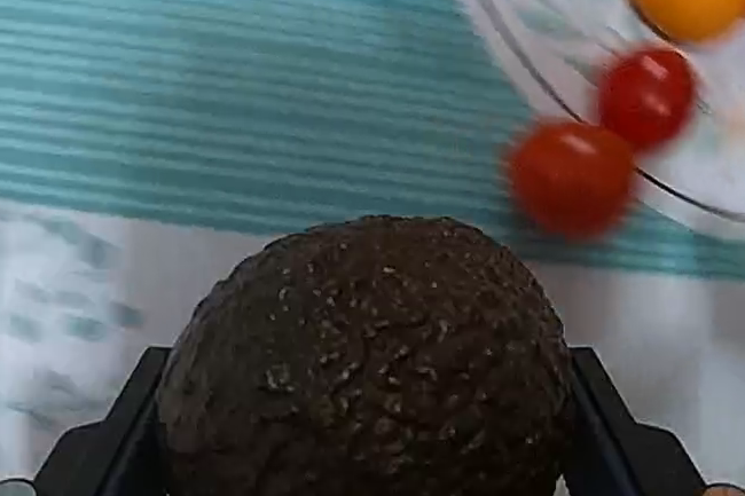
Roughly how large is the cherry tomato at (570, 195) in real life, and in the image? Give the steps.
Real span ~ 2.5 cm
Opposite edges: (570, 120), (570, 237)
Apparent span = 237 - 120 = 117 px
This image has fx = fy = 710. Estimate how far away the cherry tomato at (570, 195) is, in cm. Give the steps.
Depth = focal length * real span / apparent span = 710 * 2.5 / 117 = 15.2 cm
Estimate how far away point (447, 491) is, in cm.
7.7
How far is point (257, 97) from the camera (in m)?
0.15
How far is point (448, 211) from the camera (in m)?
0.16
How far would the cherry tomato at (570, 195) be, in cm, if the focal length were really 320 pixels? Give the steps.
Depth = focal length * real span / apparent span = 320 * 2.5 / 117 = 6.8 cm
